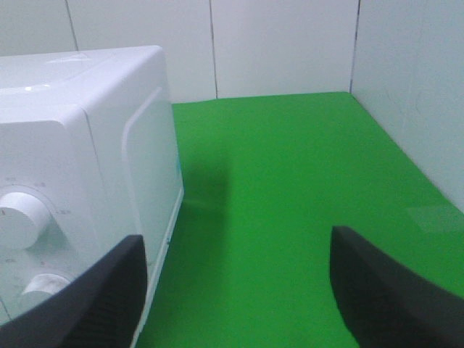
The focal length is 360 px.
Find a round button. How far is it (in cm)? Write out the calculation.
Location: (25, 217)
Edge pixels: (25, 193), (25, 248)
Apparent size = 248 - 193 = 55 px
Actual size: about 3.7 cm
Distance from the camera = focal length * actual size / apparent size = 360 * 3.7 / 55 = 24.2 cm
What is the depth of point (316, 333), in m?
0.361
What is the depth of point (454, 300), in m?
0.075
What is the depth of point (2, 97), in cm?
28.0
